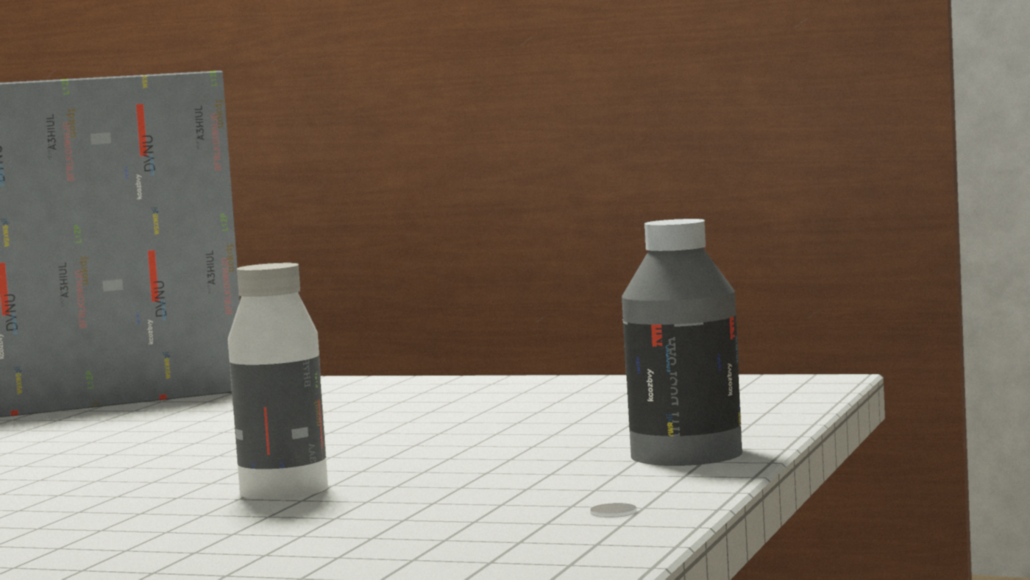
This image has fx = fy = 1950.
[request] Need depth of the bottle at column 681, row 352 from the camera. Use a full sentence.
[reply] The distance between the lens and the bottle at column 681, row 352 is 96 cm.
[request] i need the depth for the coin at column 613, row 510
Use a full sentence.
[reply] The picture puts the coin at column 613, row 510 at a depth of 87 cm.
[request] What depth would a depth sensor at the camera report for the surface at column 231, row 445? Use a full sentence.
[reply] The camera is separated from the surface at column 231, row 445 by 110 cm.
